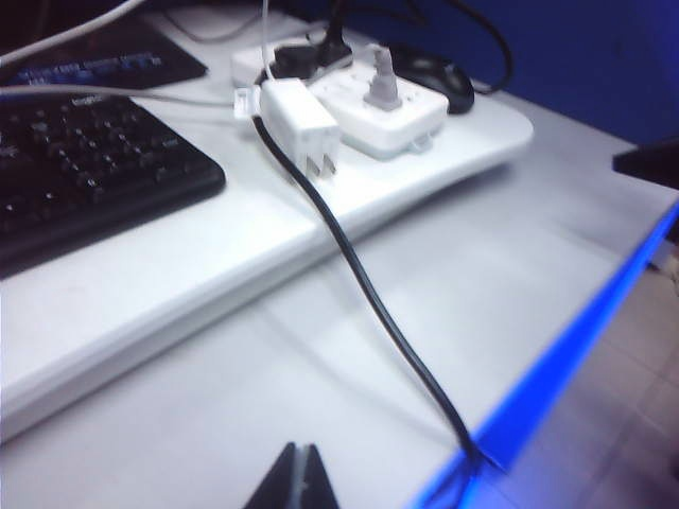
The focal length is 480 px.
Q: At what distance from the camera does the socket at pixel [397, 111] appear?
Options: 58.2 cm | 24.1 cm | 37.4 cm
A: 37.4 cm
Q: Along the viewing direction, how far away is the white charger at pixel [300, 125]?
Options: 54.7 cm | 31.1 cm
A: 31.1 cm
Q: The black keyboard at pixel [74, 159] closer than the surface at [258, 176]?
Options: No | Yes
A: Yes
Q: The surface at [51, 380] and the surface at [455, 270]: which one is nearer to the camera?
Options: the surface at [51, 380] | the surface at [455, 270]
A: the surface at [51, 380]
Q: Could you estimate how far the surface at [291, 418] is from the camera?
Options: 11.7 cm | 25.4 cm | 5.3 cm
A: 25.4 cm
